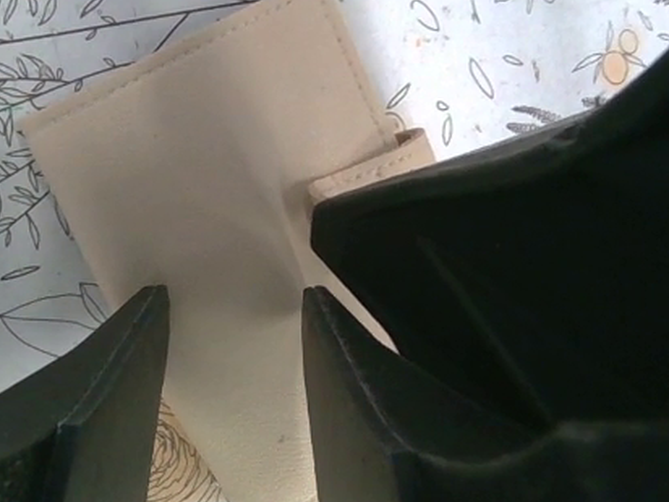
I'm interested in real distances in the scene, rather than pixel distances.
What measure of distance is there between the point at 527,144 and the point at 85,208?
8.9 centimetres

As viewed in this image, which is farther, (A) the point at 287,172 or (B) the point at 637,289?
(A) the point at 287,172

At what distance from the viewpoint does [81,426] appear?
7.4cm

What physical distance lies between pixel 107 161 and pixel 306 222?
4.6 centimetres

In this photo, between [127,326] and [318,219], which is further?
[318,219]

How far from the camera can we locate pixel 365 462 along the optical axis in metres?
0.080

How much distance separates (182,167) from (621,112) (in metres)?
0.096

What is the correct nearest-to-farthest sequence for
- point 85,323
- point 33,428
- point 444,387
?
1. point 33,428
2. point 444,387
3. point 85,323

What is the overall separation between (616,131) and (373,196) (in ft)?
0.186

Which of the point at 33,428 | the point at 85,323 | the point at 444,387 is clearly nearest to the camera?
the point at 33,428

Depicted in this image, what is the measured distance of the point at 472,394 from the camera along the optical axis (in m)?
0.121

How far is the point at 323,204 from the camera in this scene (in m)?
0.147

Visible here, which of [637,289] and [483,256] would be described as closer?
[637,289]

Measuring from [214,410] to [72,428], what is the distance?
0.084 metres

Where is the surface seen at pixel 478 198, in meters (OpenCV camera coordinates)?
(0.020, -0.008, 0.101)

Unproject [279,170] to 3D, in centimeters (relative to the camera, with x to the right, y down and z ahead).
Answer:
(-1.2, -1.8, 15.3)

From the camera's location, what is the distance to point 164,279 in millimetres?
147

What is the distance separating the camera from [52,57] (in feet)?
0.456

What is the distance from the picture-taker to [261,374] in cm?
15.8

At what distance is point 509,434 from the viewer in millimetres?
78

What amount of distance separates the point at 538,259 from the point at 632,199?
0.019m

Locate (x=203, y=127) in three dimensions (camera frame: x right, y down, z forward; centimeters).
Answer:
(-2.8, -2.6, 14.5)

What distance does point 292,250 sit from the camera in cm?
15.6
